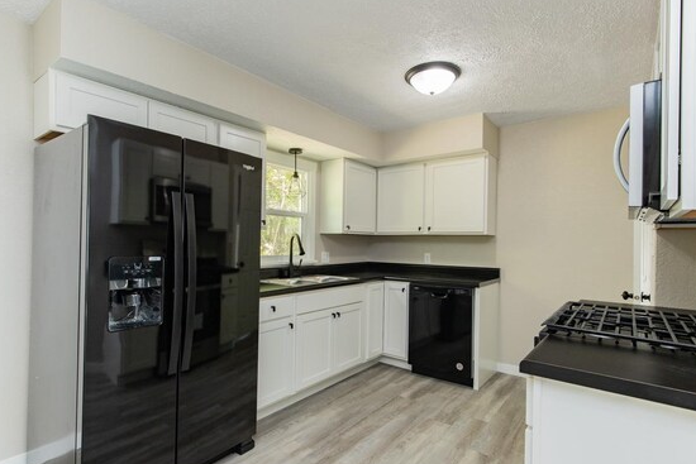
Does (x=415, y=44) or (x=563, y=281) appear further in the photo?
(x=563, y=281)

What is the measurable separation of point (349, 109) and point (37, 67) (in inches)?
83.9

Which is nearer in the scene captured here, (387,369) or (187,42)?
(187,42)

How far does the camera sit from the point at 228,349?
6.80ft

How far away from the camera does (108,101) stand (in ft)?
6.70

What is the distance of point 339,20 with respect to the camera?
6.64 feet

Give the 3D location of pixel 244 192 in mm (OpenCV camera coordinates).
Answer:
(-609, -229, 2193)

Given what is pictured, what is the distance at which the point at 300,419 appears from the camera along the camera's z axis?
263 cm

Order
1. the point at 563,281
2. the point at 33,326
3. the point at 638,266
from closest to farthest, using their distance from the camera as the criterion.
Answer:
the point at 33,326
the point at 638,266
the point at 563,281

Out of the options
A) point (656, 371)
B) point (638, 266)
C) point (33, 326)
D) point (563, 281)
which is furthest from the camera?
point (563, 281)

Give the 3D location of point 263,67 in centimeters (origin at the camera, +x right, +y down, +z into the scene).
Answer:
(-57, -111, 254)

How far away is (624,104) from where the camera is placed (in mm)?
3050

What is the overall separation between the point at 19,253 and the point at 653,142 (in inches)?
111

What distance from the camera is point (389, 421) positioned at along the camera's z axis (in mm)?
2610

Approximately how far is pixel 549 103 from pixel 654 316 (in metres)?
2.11

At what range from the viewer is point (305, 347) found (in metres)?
2.87

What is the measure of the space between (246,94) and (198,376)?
1.84m

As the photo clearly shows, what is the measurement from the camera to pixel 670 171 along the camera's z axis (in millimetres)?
863

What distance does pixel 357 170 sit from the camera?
3977 millimetres

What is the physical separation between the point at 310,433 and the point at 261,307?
0.90 m

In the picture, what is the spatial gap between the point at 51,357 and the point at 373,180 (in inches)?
126

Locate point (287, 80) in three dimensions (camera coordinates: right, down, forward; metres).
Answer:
(-0.44, -1.10, 2.73)

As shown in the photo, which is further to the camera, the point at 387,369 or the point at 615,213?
the point at 387,369
